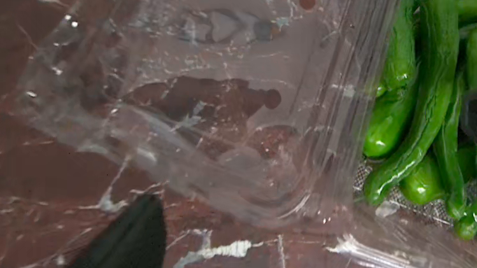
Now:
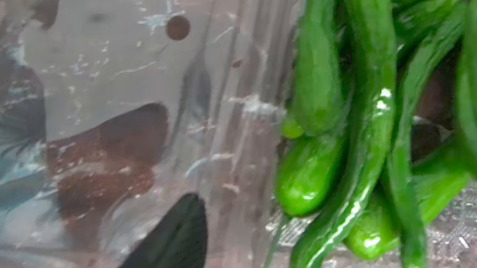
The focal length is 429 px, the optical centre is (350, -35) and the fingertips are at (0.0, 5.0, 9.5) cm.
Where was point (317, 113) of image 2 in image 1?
[398, 76]
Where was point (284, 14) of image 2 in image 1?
[372, 25]
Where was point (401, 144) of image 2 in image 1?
[452, 122]
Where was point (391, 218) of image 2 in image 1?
[439, 175]
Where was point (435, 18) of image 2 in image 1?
out of view
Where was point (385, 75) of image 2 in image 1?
[448, 65]
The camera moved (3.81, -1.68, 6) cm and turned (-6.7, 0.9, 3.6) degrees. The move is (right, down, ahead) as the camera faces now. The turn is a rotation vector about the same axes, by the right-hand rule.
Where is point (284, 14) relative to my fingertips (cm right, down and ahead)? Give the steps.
In image 1: (372, 25)
Lens distortion: small
Without the rotation = (372, 25) rotated by (6.7, -0.9, -3.6) degrees = (367, -27)
Shift in x = 367 − 284 = 83 px
Pixels from centre = 367 − 350 = 17 px
Depth = (focal length × move right − pixels from centre × move ahead) ÷ shift = (429 × 3.81 − 17 × 6) ÷ 83 = (1634.49 − 102) ÷ 83 = 1532.49 ÷ 83 = 18.5 cm
Right of the camera = (x − centre x) × depth ÷ focal length = (284 − 350) × 18.5 ÷ 429 = -2.8 cm
Down from the camera = (y − centre y) × depth ÷ focal length = (14 − (-35)) × 18.5 ÷ 429 = 2.1 cm
From the fingertips = (right, down, depth) − fingertips = (-2.8, 2.1, 18.5) − (0.0, 5.0, 9.5) = (-2.8, -2.9, 9.0) cm
Would the fingertips close on that exact spot? no
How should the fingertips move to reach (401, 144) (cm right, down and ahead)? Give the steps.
In image 1: (452, 122)
Lens distortion: small
Without the rotation = (452, 122) rotated by (6.7, -0.9, -3.6) degrees = (449, 61)
Shift in y = 61 − 144 = -83 px
Pixels from centre = 61 − (-35) = 96 px
Depth = (focal length × move down − pixels from centre × move ahead) ÷ shift = (429 × (-1.68) − 96 × 6) ÷ (-83) = (-720.72 − 576) ÷ (-83) = -1296.72 ÷ (-83) = 15.6 cm
Right of the camera ≈ 1.9 cm
Down from the camera ≈ 6.2 cm
From the fingertips = (right, down, depth) − fingertips = (1.9, 6.2, 15.6) − (0.0, 5.0, 9.5) = (1.9, 1.2, 6.1) cm
Would the fingertips close on that exact spot? no
